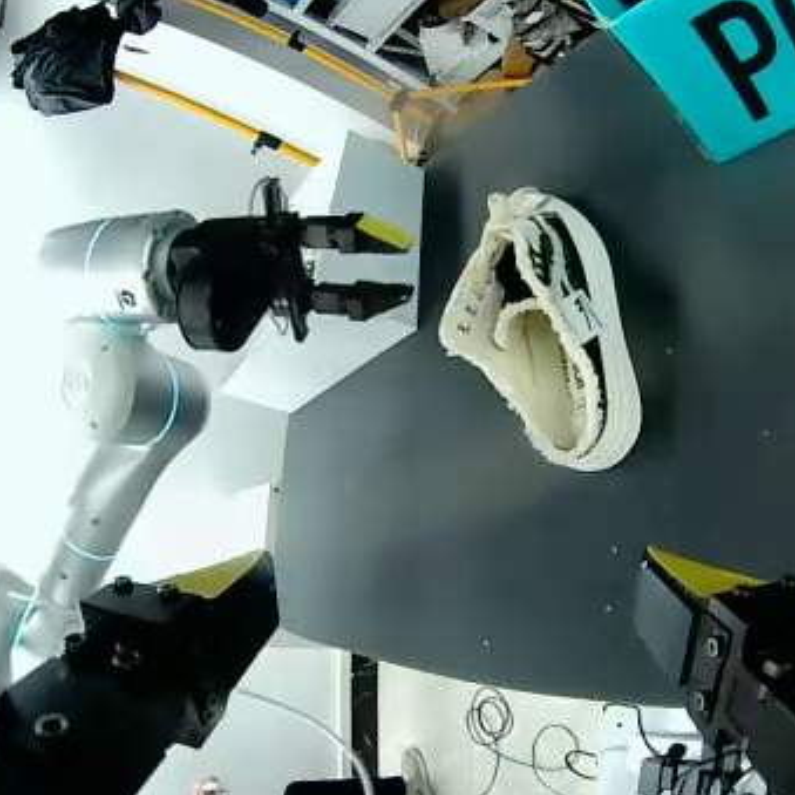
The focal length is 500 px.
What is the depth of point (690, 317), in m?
0.32
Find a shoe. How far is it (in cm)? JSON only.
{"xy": [533, 308], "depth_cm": 33.6}
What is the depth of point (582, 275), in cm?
36.2
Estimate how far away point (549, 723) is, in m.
1.07
